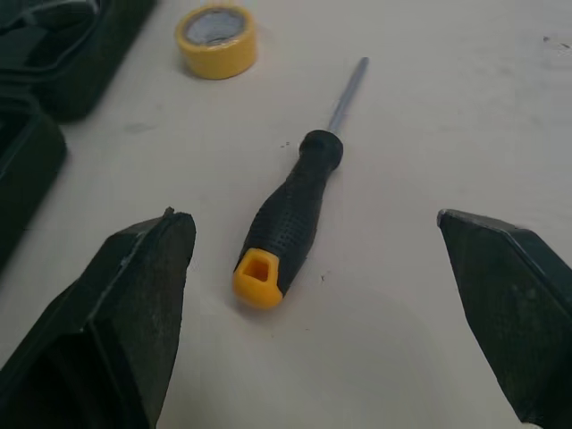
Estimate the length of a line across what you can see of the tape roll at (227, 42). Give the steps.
True size ≈ 4.9 cm
Edges: (177, 42), (256, 42)
Apparent size = 256 − 177 = 79 px
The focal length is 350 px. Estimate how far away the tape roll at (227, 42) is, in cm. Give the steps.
Depth = focal length × true size ÷ apparent size = 350 × 4.9 ÷ 79 = 21.7 cm
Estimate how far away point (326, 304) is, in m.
0.148
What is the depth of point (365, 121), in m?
0.205
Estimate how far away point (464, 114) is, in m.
0.207
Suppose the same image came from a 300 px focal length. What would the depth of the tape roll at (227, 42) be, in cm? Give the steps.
Depth = focal length × true size ÷ apparent size = 300 × 4.9 ÷ 79 = 18.6 cm
